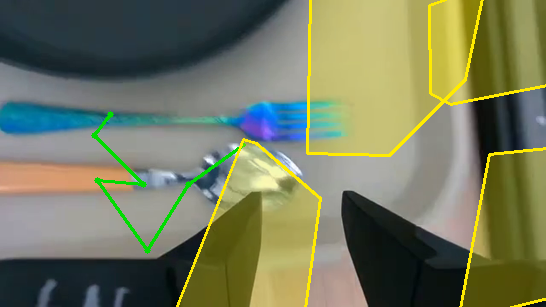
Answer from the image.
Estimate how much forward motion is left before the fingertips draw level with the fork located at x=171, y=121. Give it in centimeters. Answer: 7.0
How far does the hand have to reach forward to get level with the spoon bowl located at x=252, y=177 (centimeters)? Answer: 6.1
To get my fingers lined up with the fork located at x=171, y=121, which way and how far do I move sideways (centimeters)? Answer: left 7.4
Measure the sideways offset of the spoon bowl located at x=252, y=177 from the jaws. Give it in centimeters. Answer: left 2.5
